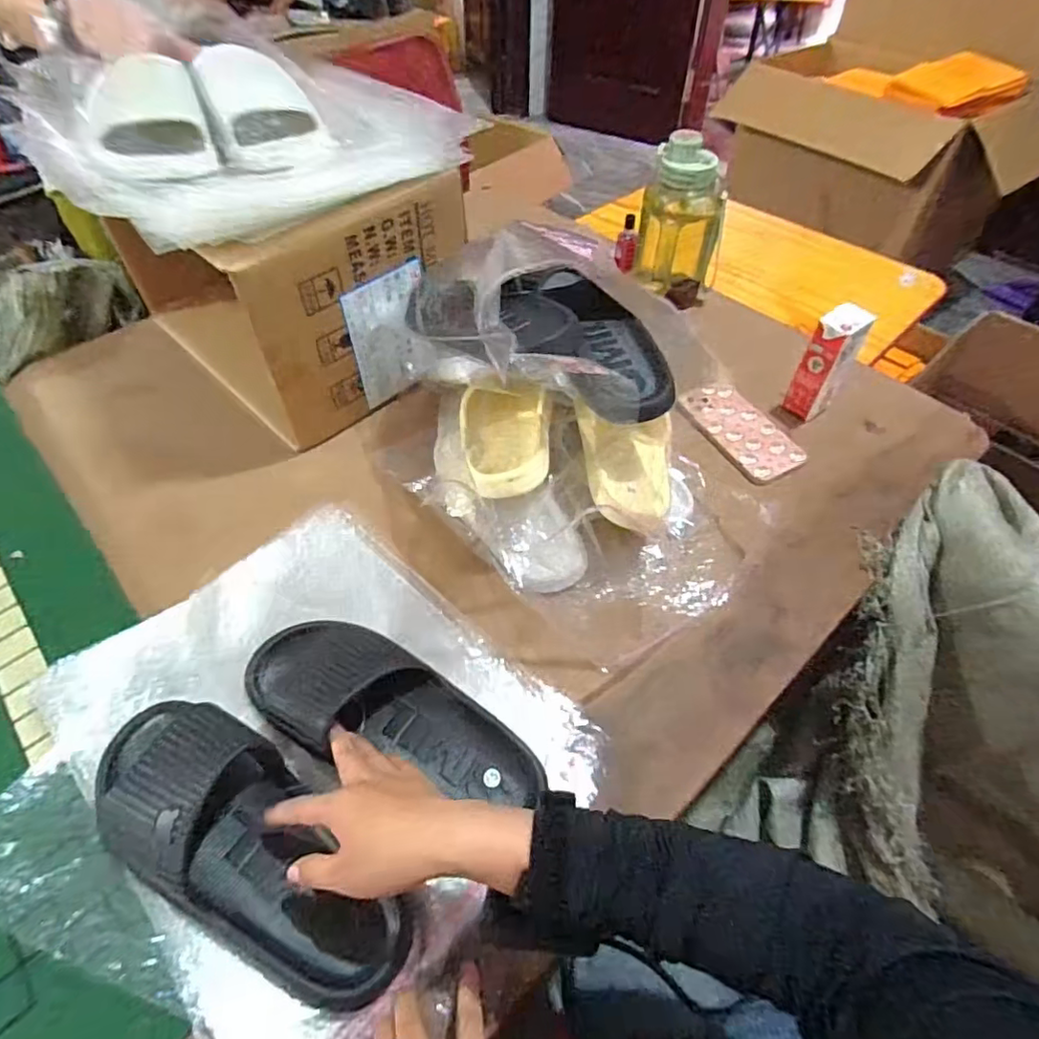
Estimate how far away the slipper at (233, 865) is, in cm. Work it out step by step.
Edge pixels: (111, 740), (405, 963)
True size across the line of sight ≈ 26.0 cm
Size in the image = √((405 − 111)² + (963 − 740)²) = 369 px
Focal length ≈ 590 px
Distance from the camera = focal length × true size / size in the image = 590 × 26.0 / 369 = 41.6 cm
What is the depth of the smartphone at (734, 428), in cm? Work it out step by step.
Edge pixels: (698, 388), (785, 476)
True size across the line of sight ≈ 15.3 cm
Size in the image = √((785 − 698)² + (476 − 388)²) = 124 px
Distance from the camera = focal length × true size / size in the image = 590 × 15.3 / 124 = 72.8 cm
